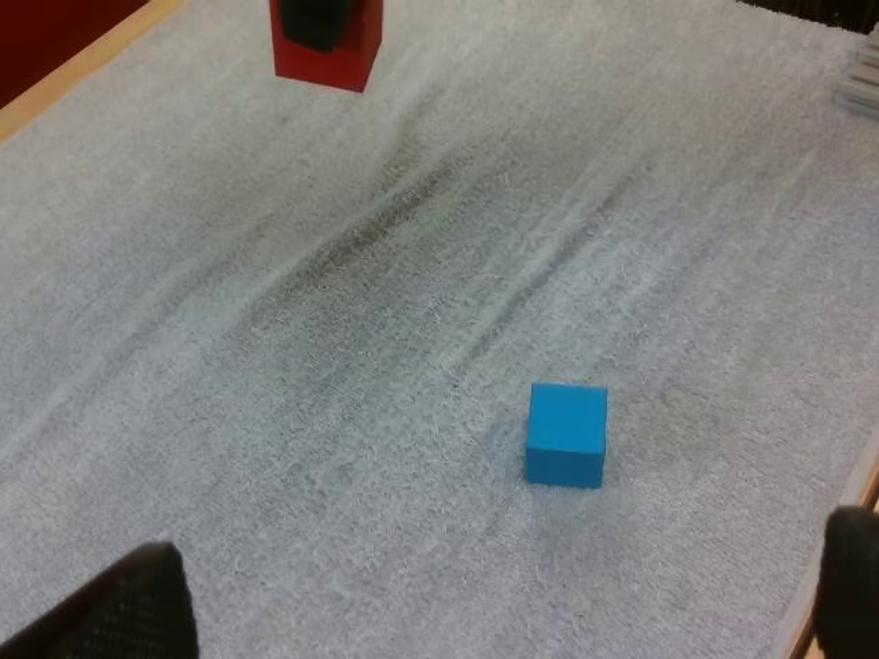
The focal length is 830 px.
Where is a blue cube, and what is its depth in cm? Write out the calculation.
Location: (569, 412)
Edges: (563, 485), (570, 385)
Span in pixels = √((570 - 563)² + (485 - 385)²) = 100 px
Actual span ≈ 5.3 cm
Distance = focal length · actual span / span in pixels = 830 · 5.3 / 100 = 44.0 cm
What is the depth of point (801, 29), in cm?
63.4
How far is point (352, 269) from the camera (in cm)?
55.5
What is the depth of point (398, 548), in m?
0.439
